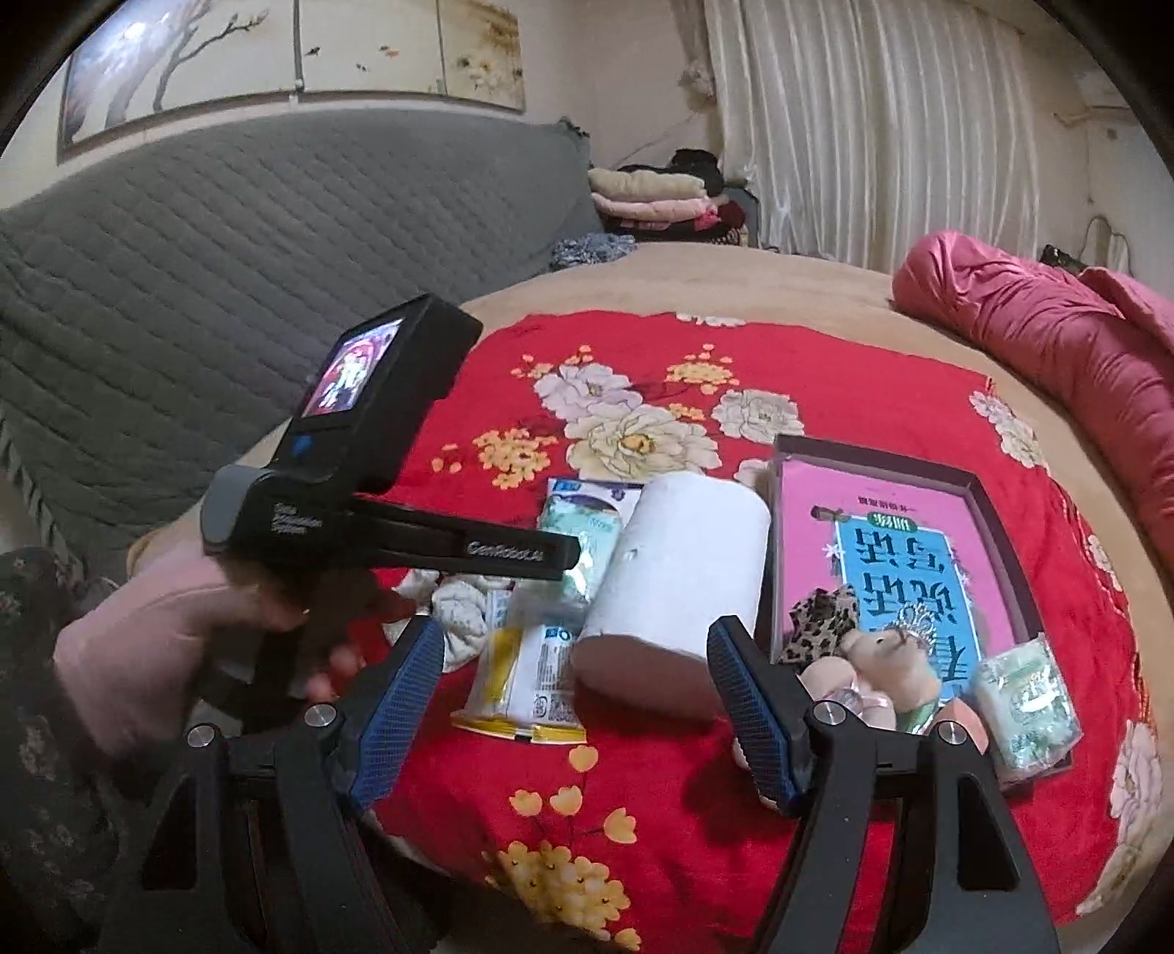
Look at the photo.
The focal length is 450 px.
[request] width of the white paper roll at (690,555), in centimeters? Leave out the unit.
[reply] 8.1
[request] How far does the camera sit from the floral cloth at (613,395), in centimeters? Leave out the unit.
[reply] 54.6
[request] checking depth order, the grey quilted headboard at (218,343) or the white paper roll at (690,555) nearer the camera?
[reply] white paper roll
